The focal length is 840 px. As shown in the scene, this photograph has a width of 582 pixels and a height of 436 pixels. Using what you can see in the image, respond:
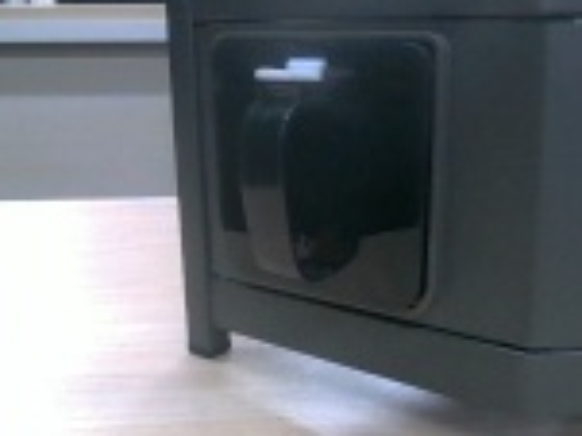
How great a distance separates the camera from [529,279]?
25.6 cm

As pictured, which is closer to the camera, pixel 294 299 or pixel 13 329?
pixel 294 299

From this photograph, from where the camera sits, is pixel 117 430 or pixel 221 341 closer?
pixel 117 430

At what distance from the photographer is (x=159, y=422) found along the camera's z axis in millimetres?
304

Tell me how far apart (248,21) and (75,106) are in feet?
4.50

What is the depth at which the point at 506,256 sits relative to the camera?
259mm

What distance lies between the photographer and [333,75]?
274 millimetres

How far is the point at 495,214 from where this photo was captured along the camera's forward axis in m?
0.26

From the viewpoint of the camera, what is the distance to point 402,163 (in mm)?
272

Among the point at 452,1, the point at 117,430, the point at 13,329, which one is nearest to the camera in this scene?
the point at 452,1

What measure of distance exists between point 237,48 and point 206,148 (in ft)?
0.14

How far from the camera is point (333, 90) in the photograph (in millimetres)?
271

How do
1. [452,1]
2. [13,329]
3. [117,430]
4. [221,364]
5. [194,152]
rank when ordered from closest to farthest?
[452,1], [117,430], [194,152], [221,364], [13,329]

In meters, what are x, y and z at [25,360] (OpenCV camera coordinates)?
(-0.114, 0.061, 0.358)

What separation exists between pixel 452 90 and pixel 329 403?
5.14 inches

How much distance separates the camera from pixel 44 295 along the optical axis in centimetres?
44.4

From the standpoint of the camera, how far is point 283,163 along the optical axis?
26.8 centimetres

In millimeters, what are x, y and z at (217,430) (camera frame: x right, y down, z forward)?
(-26, 77, 300)

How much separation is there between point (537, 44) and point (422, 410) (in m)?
0.14

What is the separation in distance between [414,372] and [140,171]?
1416 mm

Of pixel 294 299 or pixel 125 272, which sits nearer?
pixel 294 299

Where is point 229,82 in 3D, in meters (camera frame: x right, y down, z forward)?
(-0.022, -0.048, 0.303)

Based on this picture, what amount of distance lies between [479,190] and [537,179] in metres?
0.02
